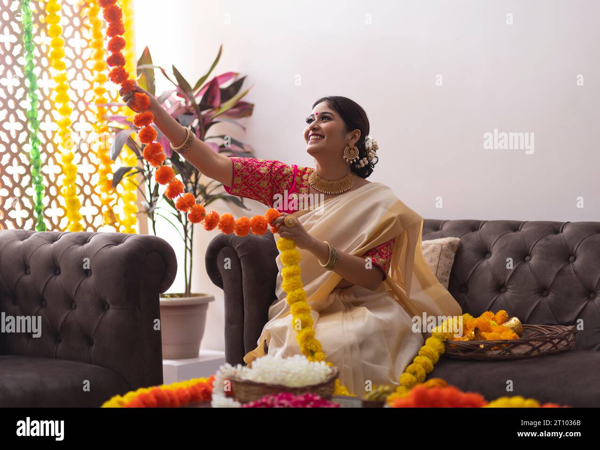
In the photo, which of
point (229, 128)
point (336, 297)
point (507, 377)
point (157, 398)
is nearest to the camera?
point (157, 398)

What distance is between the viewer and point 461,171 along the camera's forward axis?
132 inches

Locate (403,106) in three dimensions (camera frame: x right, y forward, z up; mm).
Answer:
(583, 3589, 666)

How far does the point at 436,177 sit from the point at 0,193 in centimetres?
250

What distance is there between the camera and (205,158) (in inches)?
104

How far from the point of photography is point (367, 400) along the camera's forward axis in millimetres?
1496

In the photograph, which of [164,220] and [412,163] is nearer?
[412,163]

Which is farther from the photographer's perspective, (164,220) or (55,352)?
(164,220)

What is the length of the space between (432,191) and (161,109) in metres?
1.61

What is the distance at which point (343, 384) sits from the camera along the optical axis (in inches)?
86.8

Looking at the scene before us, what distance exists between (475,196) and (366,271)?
1.14 metres

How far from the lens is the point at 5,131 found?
12.4ft

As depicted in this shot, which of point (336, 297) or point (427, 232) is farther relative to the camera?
point (427, 232)

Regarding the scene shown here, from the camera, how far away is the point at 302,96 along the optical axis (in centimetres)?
407

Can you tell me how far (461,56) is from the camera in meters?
3.36

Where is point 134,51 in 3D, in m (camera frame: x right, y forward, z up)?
(-1.20, 4.61, 1.25)

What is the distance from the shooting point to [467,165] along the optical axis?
11.0 feet

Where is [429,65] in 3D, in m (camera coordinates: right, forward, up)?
(0.70, 3.48, 0.87)

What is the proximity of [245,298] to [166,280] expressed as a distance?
35 cm

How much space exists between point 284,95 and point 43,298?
7.04 ft

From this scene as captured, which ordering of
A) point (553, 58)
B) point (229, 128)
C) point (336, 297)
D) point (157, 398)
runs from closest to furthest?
point (157, 398)
point (336, 297)
point (553, 58)
point (229, 128)

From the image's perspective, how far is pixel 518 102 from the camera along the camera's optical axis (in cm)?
318

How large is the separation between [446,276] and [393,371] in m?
0.74
